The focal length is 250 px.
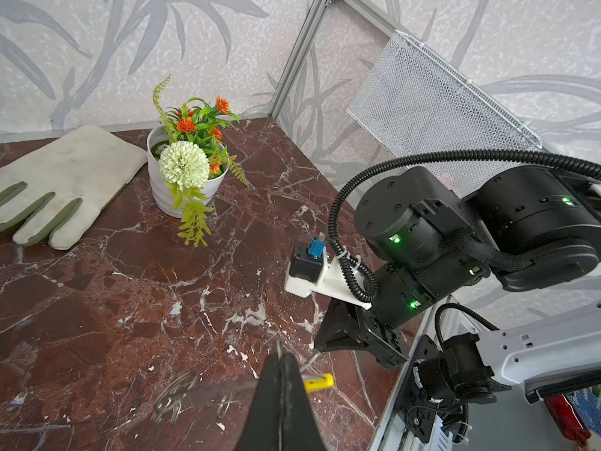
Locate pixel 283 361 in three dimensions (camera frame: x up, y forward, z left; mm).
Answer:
(-44, 88, 6)

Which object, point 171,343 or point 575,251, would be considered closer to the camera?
point 575,251

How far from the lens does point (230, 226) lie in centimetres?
51.1

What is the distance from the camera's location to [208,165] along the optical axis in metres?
0.349

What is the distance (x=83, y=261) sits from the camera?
341 mm

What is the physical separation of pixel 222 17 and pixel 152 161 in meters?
0.388

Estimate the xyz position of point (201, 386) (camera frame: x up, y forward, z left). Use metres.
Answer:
(-0.204, 0.335, 0.135)

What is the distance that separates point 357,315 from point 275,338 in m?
0.209

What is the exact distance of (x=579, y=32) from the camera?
492mm

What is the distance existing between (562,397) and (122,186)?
3.488 ft

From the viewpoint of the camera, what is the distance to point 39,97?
401mm

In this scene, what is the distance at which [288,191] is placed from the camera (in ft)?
2.195

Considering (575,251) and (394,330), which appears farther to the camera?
(394,330)

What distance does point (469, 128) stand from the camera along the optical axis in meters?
0.594

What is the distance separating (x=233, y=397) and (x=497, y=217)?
36.7 centimetres

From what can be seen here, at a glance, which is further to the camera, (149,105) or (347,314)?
(149,105)

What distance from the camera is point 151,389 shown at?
1.000 ft

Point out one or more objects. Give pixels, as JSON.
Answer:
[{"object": "keyring", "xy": [318, 382]}]
